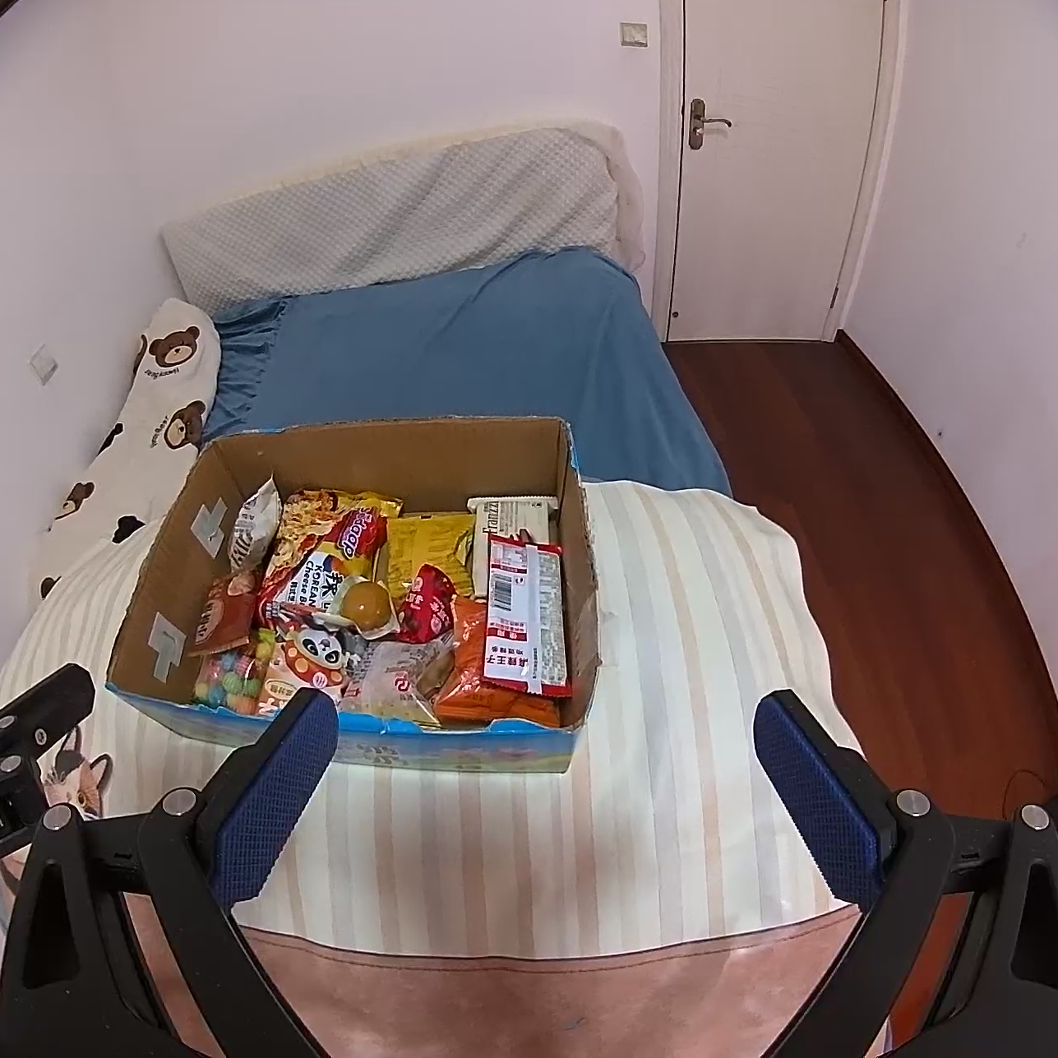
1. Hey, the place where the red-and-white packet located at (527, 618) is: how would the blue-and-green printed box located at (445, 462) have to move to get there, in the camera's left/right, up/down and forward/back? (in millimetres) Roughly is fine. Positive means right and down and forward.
75, 125, -79
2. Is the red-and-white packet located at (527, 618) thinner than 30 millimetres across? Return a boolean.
false
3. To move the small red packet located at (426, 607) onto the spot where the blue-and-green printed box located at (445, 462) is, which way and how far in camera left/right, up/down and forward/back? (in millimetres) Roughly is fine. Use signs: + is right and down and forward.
0, -118, 68
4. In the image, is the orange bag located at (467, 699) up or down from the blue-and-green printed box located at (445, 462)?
down
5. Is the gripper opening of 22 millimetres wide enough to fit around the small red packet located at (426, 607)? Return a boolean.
false
